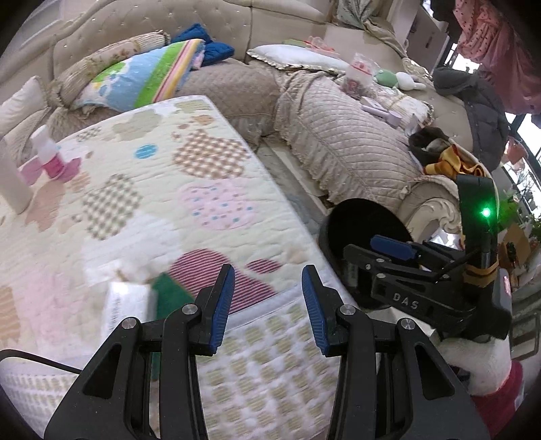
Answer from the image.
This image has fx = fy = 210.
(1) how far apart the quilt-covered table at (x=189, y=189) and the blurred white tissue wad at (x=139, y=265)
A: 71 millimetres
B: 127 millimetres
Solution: B: 127 millimetres
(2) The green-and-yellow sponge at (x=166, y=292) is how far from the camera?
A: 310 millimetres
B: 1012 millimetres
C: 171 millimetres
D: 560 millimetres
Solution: C: 171 millimetres
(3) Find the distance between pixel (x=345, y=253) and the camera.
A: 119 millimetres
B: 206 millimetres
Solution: B: 206 millimetres
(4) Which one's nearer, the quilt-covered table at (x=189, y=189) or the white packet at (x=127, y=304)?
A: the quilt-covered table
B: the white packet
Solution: B: the white packet
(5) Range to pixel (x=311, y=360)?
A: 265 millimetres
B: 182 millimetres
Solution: B: 182 millimetres
